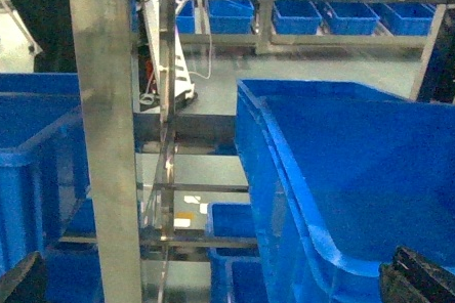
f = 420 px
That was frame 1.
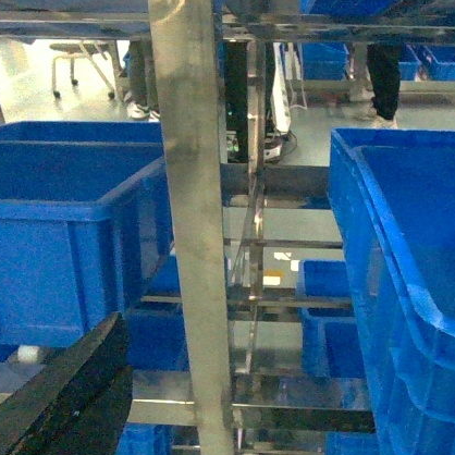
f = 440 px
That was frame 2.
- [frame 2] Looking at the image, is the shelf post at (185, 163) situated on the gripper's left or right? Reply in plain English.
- Easy: left.
